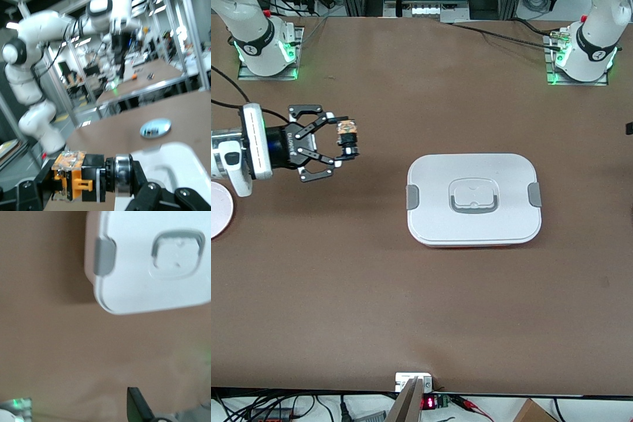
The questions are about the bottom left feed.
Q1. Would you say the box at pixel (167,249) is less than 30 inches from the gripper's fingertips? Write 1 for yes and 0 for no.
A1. 1

